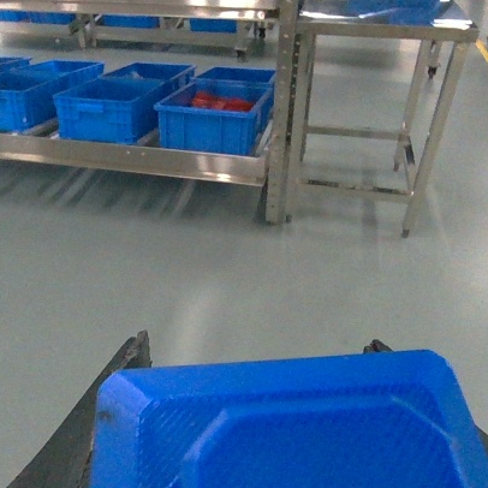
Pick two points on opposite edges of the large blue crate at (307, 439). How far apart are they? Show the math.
Actual size: about 5.0 cm
Endpoints: (95, 439), (480, 439)
Apparent size = 480 - 95 = 385 px
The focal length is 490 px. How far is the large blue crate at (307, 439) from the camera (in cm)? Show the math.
Depth = focal length * actual size / apparent size = 490 * 5.0 / 385 = 6.4 cm
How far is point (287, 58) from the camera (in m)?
1.559
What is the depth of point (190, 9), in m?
1.421
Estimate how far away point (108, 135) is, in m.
1.813
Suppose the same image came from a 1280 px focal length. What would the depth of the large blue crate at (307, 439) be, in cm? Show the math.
Depth = focal length * actual size / apparent size = 1280 * 5.0 / 385 = 16.6 cm
